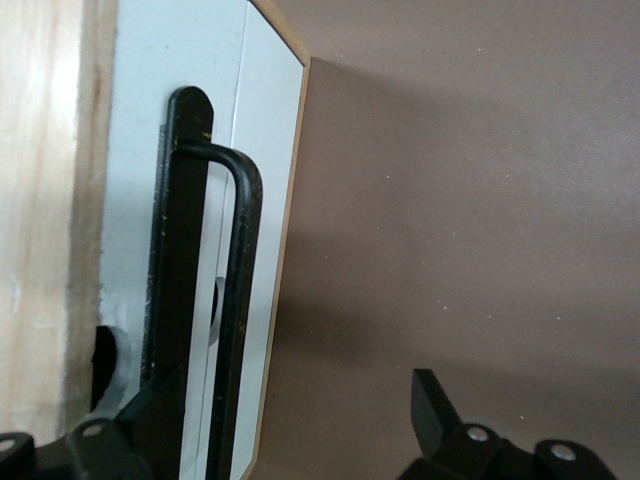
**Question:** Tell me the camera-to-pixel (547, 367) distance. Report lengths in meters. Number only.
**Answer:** 0.280

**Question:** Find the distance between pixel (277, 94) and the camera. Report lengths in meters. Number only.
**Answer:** 0.247

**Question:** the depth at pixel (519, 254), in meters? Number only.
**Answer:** 0.277

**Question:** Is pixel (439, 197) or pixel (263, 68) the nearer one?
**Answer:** pixel (263, 68)

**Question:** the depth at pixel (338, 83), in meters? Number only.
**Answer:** 0.295

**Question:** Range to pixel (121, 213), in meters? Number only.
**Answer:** 0.126

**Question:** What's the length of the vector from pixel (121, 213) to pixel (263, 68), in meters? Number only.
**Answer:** 0.132

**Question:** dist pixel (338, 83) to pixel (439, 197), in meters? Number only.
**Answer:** 0.115

